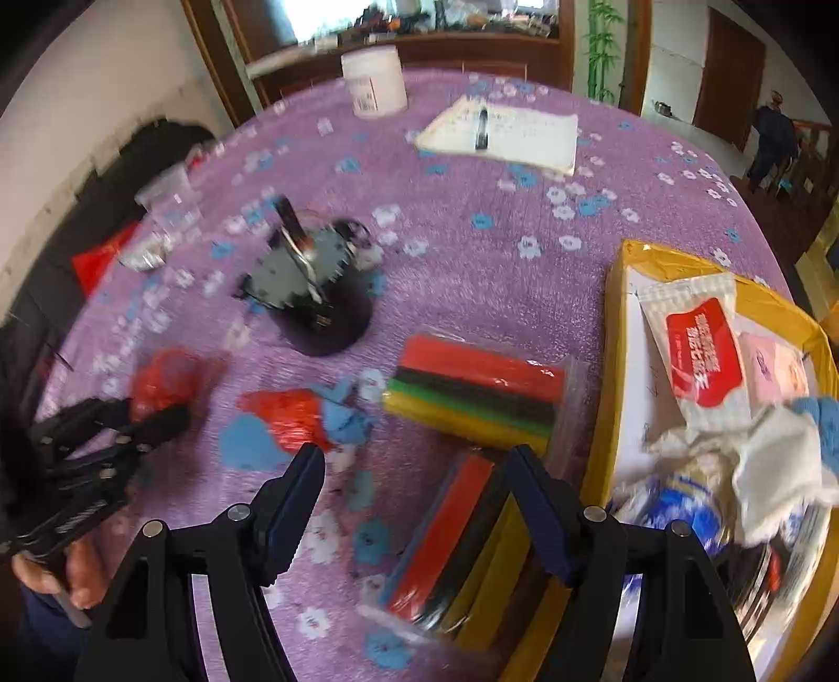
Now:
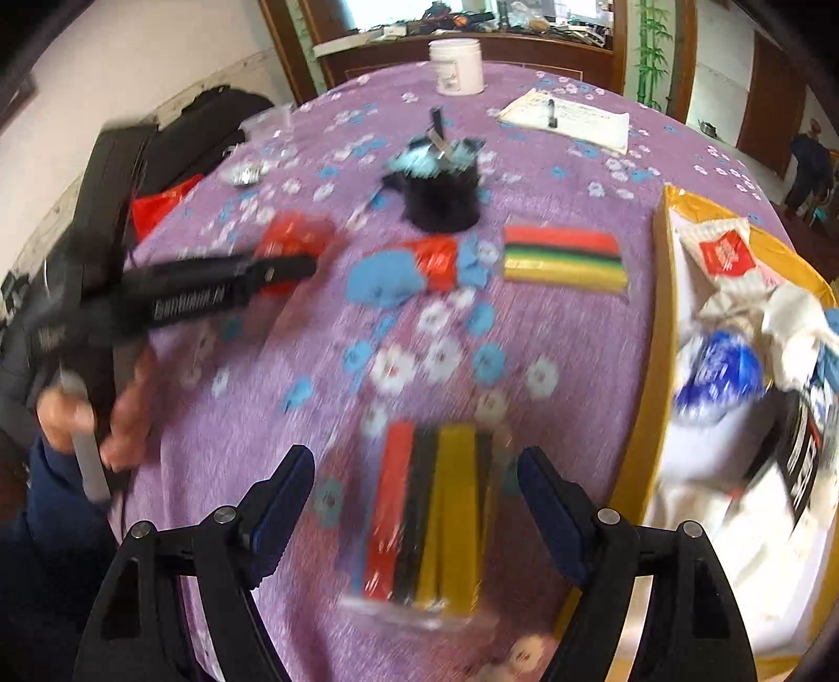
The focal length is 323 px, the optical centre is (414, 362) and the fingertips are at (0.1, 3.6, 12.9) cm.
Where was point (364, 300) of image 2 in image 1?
[238, 471]
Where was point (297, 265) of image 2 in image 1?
[172, 419]
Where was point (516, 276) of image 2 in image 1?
[404, 423]
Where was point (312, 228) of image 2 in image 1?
[182, 372]
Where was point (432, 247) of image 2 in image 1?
[286, 421]
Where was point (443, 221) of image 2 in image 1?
[320, 339]
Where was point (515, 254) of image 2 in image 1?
[403, 392]
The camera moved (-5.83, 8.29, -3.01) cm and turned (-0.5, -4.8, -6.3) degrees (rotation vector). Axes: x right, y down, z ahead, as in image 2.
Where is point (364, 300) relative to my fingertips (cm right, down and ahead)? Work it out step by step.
In image 1: (238, 471)
Lens distortion: too large to triangulate
Depth ≈ 18.7 cm
Right of the camera = (x - centre x) * depth / focal length = (364 - 414) * 18.7 / 323 = -2.9 cm
Down from the camera = (y - centre y) * depth / focal length = (300 - 362) * 18.7 / 323 = -3.6 cm
Offset = (right, down, depth) - fingertips = (-2.9, -3.6, 18.7) - (0.1, 3.6, 12.9) = (-3.0, -7.2, 5.8) cm
Between the fingers? no
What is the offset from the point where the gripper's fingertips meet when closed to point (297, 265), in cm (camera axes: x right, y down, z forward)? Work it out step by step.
In image 1: (172, 419)
Lens distortion: too large to triangulate
Depth ≈ 18.2 cm
Right of the camera ≈ -7.1 cm
Down from the camera ≈ -5.9 cm
Offset = (right, down, depth) - fingertips = (-7.1, -5.9, 18.2) - (0.1, 3.6, 12.9) = (-7.2, -9.5, 5.3) cm
Between the fingers? no
